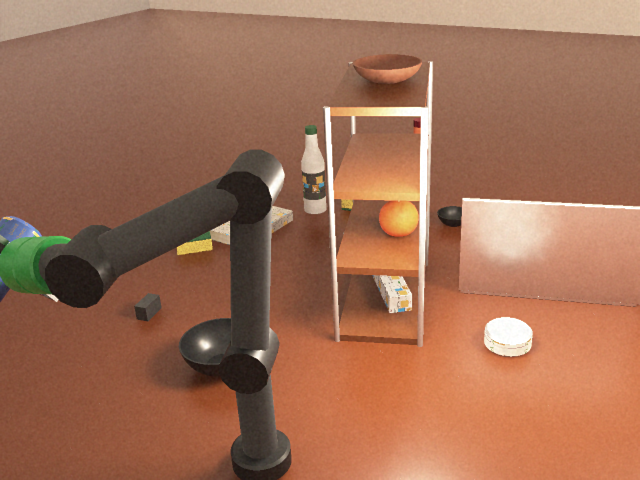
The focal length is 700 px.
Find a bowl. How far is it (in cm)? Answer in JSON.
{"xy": [387, 64], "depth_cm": 130.5}
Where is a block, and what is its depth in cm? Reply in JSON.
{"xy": [147, 307], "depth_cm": 142.1}
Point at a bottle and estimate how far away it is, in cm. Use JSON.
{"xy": [313, 174], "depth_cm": 180.7}
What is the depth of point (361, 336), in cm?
132.2
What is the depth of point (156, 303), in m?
1.451
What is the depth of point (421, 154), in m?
1.135
